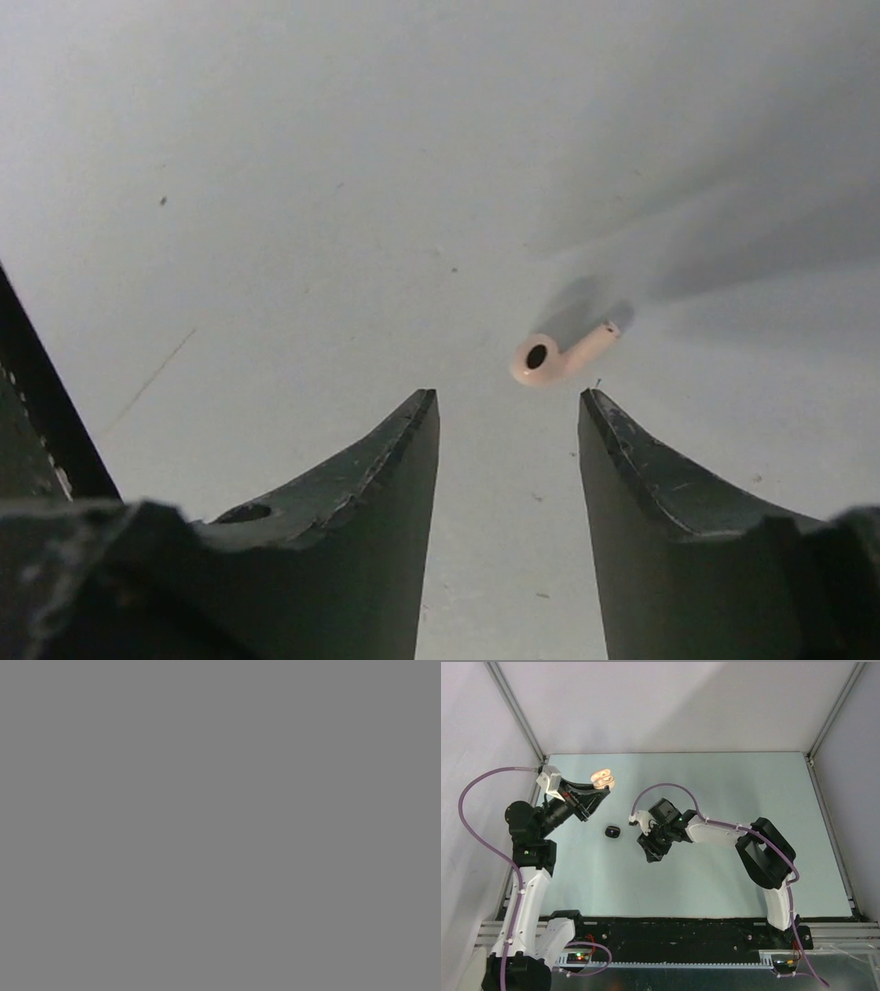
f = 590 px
1. How far in front of the end effector tip, along its axis, is the pale earbud at (557, 354)? Use cm.
2.3cm
2. Does the direction the gripper faces take it within 3.3cm of the pale earbud at (557, 354)?
A) No
B) Yes
B
